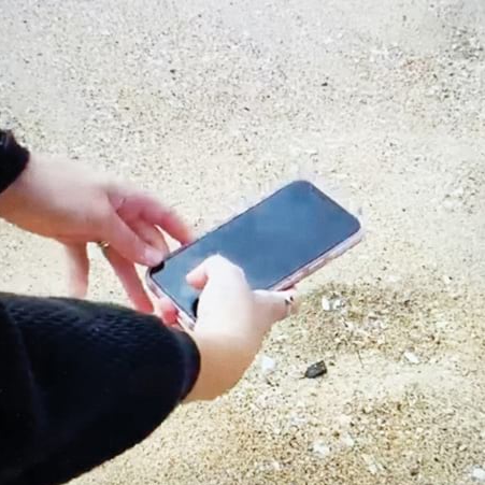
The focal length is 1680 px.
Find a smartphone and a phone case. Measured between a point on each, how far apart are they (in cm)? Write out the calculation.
Smartphone: pixel (264, 244), depth ~ 109.9 cm
Phone case: pixel (279, 285), depth ~ 108.1 cm
Gap across the image ~ 2.9 cm
Depth gap = 109.9 - 108.1 = 1.8 cm
Straight-line distance = sqrt(gap across the image**2 + depth gap**2) = sqrt(2.9**2 + 1.8**2) = 3.4 cm
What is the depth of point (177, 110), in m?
1.42
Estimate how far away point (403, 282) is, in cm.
126.7
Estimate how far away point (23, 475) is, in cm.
85.9
